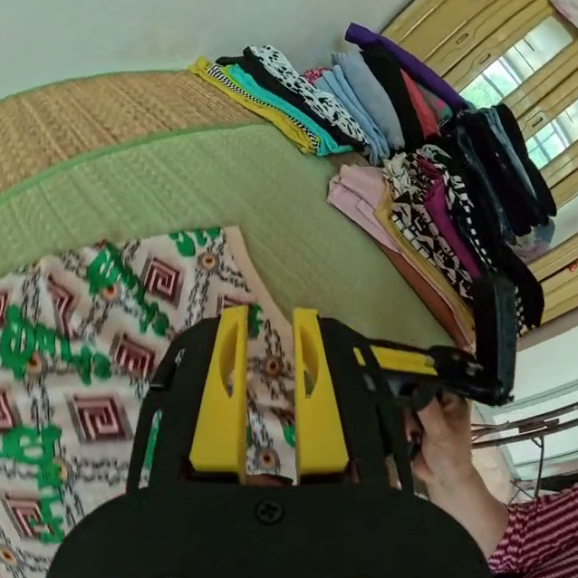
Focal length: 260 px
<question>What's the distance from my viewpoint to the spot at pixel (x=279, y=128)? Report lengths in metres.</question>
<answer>0.56 m</answer>
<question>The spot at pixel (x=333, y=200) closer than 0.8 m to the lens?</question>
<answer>yes</answer>
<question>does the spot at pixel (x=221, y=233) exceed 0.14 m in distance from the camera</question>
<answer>yes</answer>
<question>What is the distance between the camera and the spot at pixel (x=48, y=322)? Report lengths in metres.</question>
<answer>0.16 m</answer>
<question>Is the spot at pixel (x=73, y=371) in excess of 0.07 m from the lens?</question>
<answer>yes</answer>
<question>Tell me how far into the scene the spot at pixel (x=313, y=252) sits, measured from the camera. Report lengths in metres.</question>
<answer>0.41 m</answer>
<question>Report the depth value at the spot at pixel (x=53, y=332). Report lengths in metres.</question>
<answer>0.16 m</answer>
